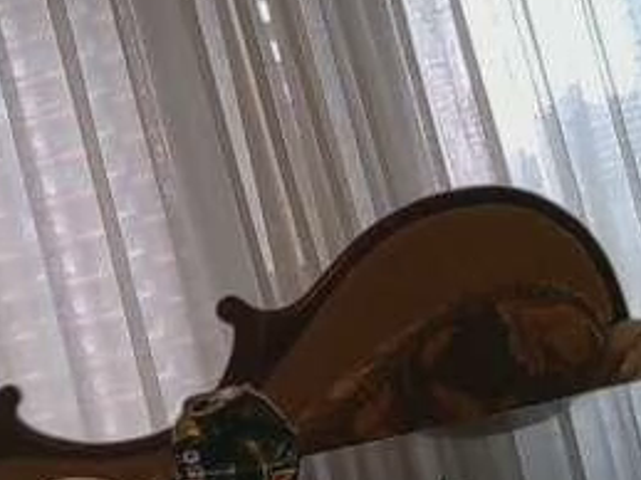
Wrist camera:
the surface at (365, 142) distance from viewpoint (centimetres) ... 280.2
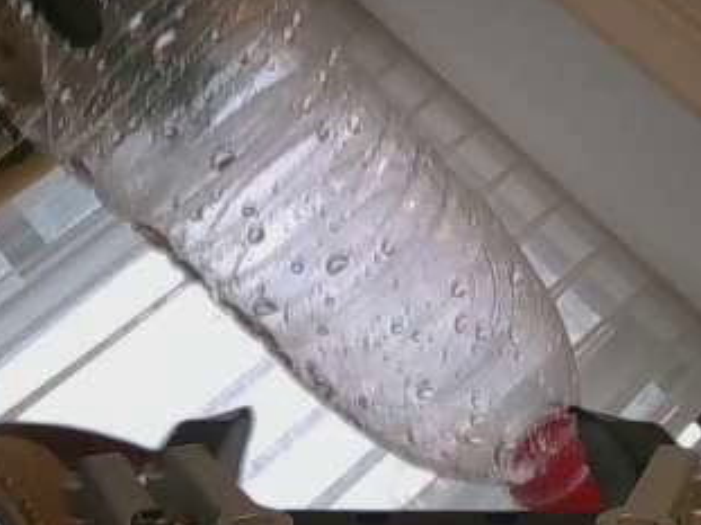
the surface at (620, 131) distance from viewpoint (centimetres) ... 220.6
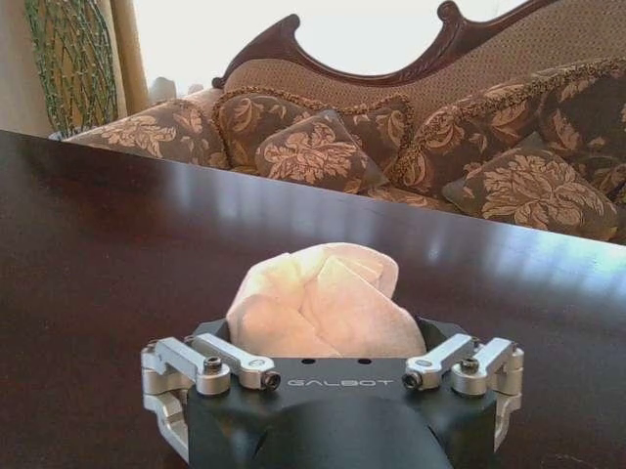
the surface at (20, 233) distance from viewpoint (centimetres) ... 27.9
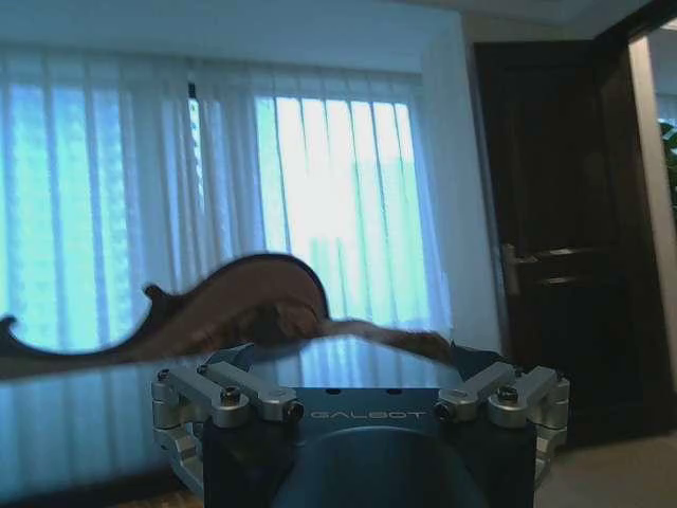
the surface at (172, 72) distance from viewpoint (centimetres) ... 253.9
